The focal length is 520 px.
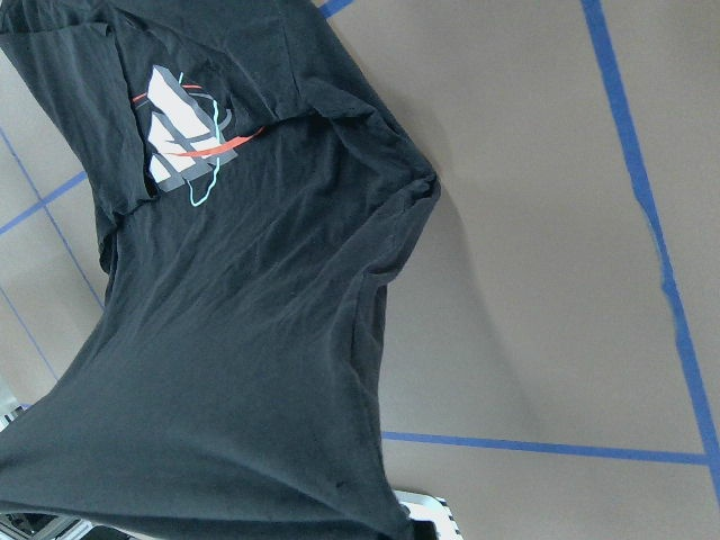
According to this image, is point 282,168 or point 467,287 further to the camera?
point 282,168

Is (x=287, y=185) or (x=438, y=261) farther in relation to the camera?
(x=287, y=185)

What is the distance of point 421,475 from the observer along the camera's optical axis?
1.856ft

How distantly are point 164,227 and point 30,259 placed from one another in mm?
451

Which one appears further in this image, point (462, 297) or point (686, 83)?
point (462, 297)

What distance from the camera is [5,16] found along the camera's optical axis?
0.607 metres

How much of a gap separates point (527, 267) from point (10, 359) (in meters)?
1.319

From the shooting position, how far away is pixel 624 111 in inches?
12.07

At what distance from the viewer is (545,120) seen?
33.4 centimetres

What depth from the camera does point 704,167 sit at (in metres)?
0.296

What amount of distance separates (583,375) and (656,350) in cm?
5.9

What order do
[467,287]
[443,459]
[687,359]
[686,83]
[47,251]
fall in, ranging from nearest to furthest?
[686,83] < [687,359] < [467,287] < [443,459] < [47,251]

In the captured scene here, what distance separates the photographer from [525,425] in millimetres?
454

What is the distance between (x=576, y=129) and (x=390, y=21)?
0.146m

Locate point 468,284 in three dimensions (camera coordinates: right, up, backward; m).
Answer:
(0.087, -0.013, -0.422)

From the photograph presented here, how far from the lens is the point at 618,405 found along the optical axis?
39.6cm

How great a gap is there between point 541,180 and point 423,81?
0.351ft

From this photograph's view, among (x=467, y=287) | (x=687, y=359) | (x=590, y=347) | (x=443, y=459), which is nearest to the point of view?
(x=687, y=359)

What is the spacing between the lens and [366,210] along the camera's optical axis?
42.8cm

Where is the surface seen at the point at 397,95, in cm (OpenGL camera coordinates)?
(2.6, 12.6, -38.0)

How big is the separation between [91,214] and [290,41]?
0.467 meters

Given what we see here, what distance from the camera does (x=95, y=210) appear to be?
70.9 centimetres

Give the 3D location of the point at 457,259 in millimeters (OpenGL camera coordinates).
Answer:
(77, 7, -417)
